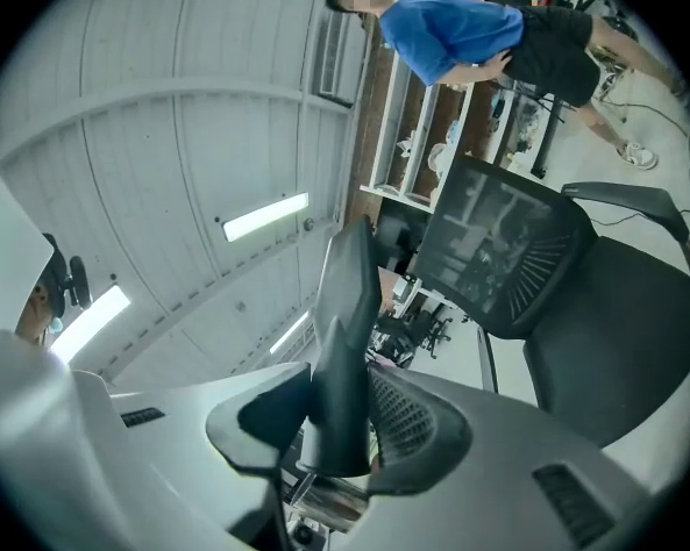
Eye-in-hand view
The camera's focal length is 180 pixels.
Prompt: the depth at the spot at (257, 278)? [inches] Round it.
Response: 108

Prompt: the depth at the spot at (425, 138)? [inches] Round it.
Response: 83

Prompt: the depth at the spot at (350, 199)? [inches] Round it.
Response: 132

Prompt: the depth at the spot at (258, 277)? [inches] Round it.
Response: 108

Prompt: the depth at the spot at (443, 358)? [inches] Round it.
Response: 84

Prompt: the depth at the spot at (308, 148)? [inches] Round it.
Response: 95

